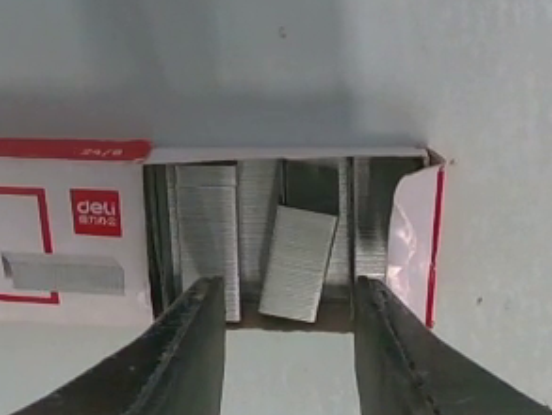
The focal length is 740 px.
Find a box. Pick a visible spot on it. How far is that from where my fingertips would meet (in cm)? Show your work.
Where the fingertips would meet: at (288, 298), depth ≈ 14.9 cm
Box: at (87, 232), depth ≈ 15.1 cm
Ahead = object depth − fingertip depth = 15.1 − 14.9 = 0.2 cm
Right of the fingertips ≈ -4.1 cm
Down from the fingertips ≈ -1.3 cm
Distance = √(ahead² + right² + down²) = √(0.2² + (-4.1)² + (-1.3)²) = 4.3 cm
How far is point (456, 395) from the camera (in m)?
0.088
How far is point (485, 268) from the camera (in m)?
0.158
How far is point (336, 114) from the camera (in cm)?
14.7
